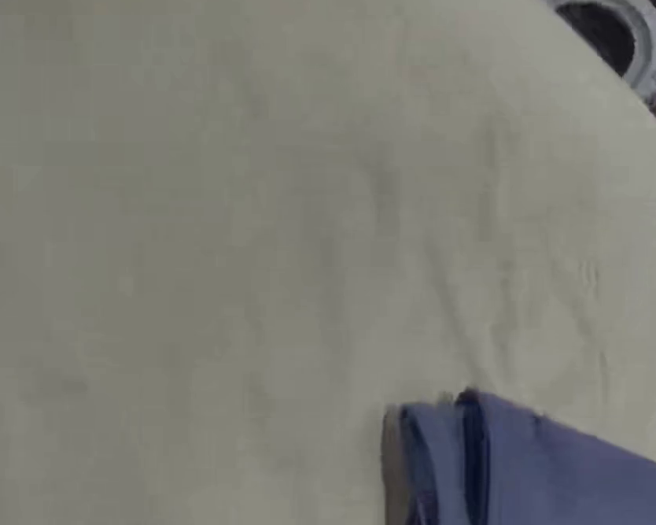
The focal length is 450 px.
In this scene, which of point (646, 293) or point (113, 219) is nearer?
point (113, 219)

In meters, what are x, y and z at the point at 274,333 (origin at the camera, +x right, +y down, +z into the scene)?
(-0.018, 0.022, 0.147)

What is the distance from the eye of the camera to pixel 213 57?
0.194 meters

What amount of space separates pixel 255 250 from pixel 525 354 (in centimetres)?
13.9

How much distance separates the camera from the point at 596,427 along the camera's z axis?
0.676ft

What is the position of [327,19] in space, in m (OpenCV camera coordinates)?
(-0.011, -0.147, 0.257)

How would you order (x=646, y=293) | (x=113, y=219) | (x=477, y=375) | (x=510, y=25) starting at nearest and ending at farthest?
(x=113, y=219), (x=477, y=375), (x=646, y=293), (x=510, y=25)

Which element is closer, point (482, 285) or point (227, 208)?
point (227, 208)

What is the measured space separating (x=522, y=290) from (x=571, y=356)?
5.0cm

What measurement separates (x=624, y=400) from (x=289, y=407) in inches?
9.02

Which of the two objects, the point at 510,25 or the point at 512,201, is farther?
the point at 510,25

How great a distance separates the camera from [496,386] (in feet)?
0.603

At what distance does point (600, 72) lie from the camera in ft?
2.357

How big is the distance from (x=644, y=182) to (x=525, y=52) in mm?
250

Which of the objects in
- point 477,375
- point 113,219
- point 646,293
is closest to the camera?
point 113,219

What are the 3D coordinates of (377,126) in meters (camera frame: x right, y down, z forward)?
(0.021, -0.070, 0.228)

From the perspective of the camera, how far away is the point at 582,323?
0.247 metres

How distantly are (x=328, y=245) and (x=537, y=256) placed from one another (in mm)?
147

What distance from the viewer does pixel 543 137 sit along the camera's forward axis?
1.153 feet

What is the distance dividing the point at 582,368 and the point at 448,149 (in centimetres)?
15.3

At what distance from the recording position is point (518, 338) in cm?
20.7

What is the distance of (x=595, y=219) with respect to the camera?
1.100 feet

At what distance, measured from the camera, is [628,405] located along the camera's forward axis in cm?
23.5
